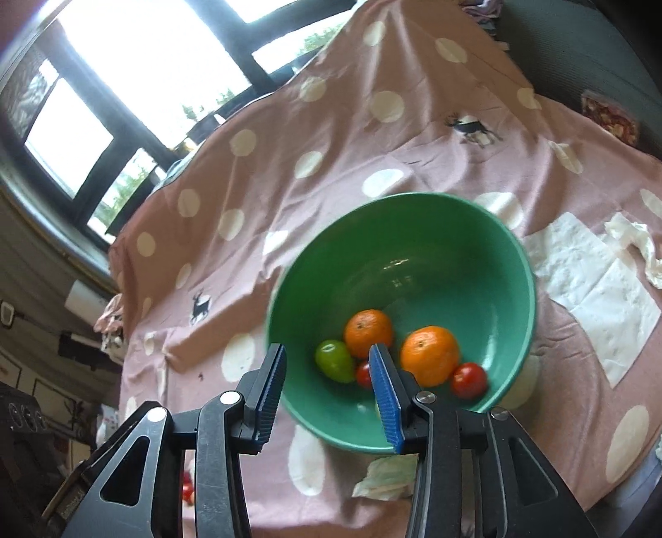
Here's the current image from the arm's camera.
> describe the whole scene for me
A black two-finger gripper with blue pads is in front of a green bowl holding orange, green and red produce. The bowl sits on a pink cloth with pale dots and a few animal prints, with crumpled white tissue or paper to the right. Dark-framed windows let in bright daylight at the upper left, and there's some clutter along the left side.
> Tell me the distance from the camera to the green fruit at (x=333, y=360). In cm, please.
21.2 centimeters
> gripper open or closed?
It's open.
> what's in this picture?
A robot gripper is reaching toward a green bowl of fruit and tomatoes on a pink polka-dot cloth, with windows in the background.
